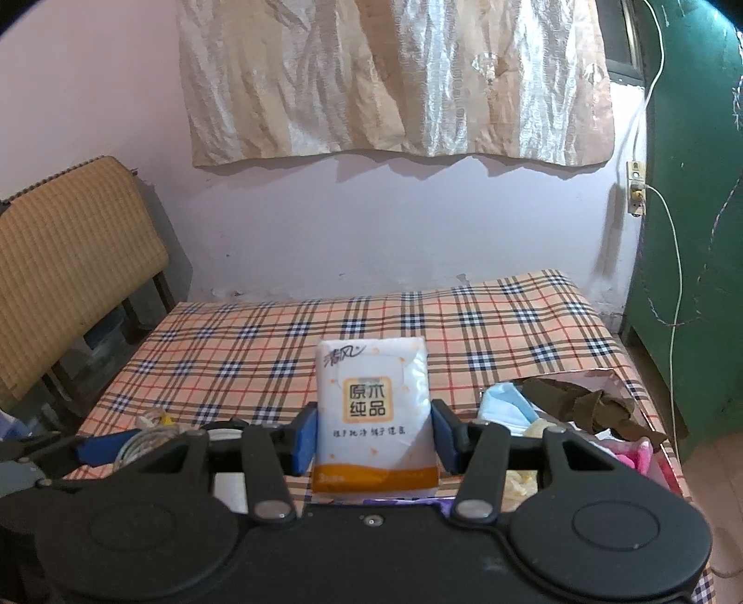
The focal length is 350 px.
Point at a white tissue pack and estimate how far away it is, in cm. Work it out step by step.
Pixel: (375, 430)
Edge pixels: (318, 419), (430, 416)
Span in the image = sqrt((430 - 318)^2 + (419 - 416)^2) = 112 px
Actual span ≈ 4.3 cm
Distance = focal length * actual span / span in the image = 350 * 4.3 / 112 = 13.4 cm
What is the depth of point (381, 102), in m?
0.804
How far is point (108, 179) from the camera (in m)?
0.773
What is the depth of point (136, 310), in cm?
134.7
